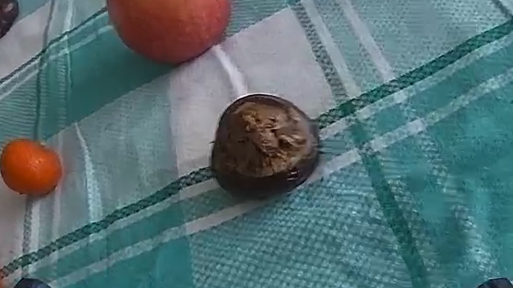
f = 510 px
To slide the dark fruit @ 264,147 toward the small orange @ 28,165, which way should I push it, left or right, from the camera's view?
Left
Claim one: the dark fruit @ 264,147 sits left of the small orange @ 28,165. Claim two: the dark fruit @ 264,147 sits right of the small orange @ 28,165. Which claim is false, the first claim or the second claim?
The first claim
